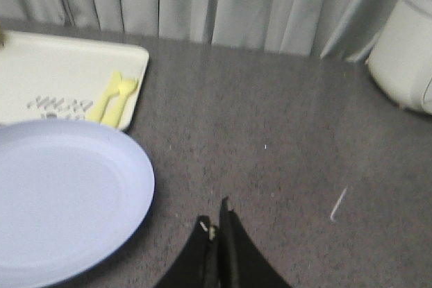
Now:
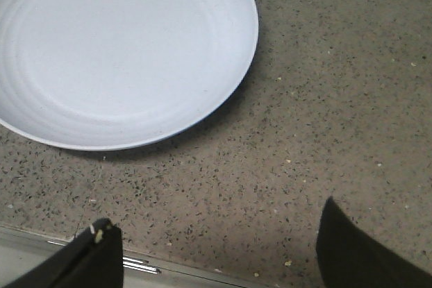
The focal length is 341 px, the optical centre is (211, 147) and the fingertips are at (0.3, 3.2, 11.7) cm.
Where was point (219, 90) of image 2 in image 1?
[127, 229]
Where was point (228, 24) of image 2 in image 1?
[134, 180]
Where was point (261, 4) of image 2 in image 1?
[160, 164]
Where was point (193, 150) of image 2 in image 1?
[106, 282]
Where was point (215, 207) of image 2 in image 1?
out of view
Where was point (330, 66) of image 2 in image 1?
[214, 201]
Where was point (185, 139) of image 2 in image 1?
[99, 274]
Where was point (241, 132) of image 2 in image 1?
[147, 260]
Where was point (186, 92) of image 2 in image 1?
[100, 234]
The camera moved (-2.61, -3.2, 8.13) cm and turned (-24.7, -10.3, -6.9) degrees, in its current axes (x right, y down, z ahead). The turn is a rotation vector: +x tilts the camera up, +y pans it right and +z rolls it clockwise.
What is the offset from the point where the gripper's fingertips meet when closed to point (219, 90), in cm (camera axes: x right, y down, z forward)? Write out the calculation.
Same point in image 1: (127, 229)
Lens distortion: small
Without the rotation = (127, 229) rotated by (24.7, 10.3, 6.9) degrees = (191, 73)
Shift in x = 191 - 219 = -28 px
Pixels from centre = 191 - 211 = -20 px
Depth = (focal length · move right - pixels from centre · move ahead) / shift = (341 · (-2.61) - (-20) · 8.13) / (-28) = (-890.01 - (-162.6)) / (-28) = -727.41 / (-28) = 26.0 cm
Right of the camera = (x - centre x) · depth / focal length = (219 - 211) · 26.0 / 341 = 0.6 cm
Down from the camera = (y - centre y) · depth / focal length = (90 - 147) · 26.0 / 341 = -4.3 cm
From the fingertips = (right, down, depth) - fingertips = (0.6, -4.3, 26.0) - (0.3, 3.2, 11.7) = (0.3, -7.5, 14.3) cm
Between the fingers? no
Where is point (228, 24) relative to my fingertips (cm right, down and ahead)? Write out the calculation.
Same point in image 1: (134, 180)
Lens distortion: small
Without the rotation = (134, 180) rotated by (24.7, 10.3, 6.9) degrees = (200, 23)
Shift in x = 200 - 228 = -28 px
Pixels from centre = 200 - 211 = -11 px
Depth = (focal length · move right - pixels from centre · move ahead) / shift = (341 · (-2.61) - (-11) · 8.13) / (-28) = (-890.01 - (-89.43)) / (-28) = -800.58 / (-28) = 28.6 cm
Right of the camera = (x - centre x) · depth / focal length = (228 - 211) · 28.6 / 341 = 1.4 cm
Down from the camera = (y - centre y) · depth / focal length = (24 - 147) · 28.6 / 341 = -10.3 cm
From the fingertips = (right, down, depth) - fingertips = (1.4, -10.3, 28.6) - (0.3, 3.2, 11.7) = (1.1, -13.5, 16.9) cm
Between the fingers? no
